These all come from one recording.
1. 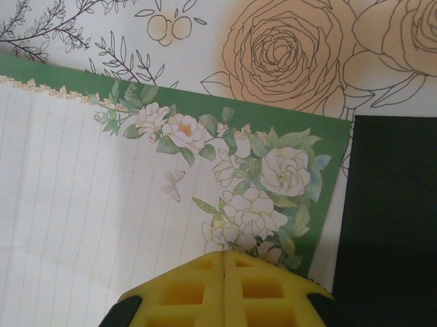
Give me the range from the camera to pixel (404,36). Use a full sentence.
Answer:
Pixel (404,36) lies at roughly 7.0 cm from the camera.
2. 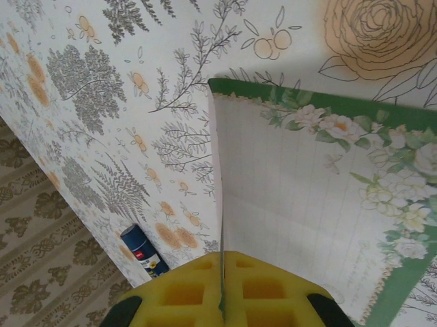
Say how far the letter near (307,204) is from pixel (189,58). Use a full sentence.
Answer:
distance from the letter near (307,204) to pixel (189,58) is roughly 11.0 cm
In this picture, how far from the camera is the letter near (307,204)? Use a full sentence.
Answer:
The camera sees the letter near (307,204) at a depth of 15.7 cm.
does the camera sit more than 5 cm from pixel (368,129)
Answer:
Yep
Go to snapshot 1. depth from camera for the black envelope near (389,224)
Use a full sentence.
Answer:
Measured from the camera, the black envelope near (389,224) is 7.4 cm away.
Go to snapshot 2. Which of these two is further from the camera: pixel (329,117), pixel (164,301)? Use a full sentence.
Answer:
Between pixel (329,117) and pixel (164,301), the object deeper in the scene is pixel (329,117).
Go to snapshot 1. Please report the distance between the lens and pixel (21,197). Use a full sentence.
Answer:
Pixel (21,197) sits 13.7 cm from the camera.
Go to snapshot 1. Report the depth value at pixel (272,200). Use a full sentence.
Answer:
The camera sees pixel (272,200) at a depth of 8.7 cm.
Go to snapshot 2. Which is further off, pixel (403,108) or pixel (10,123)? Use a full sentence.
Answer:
Between pixel (403,108) and pixel (10,123), the more distant from the lens is pixel (10,123).
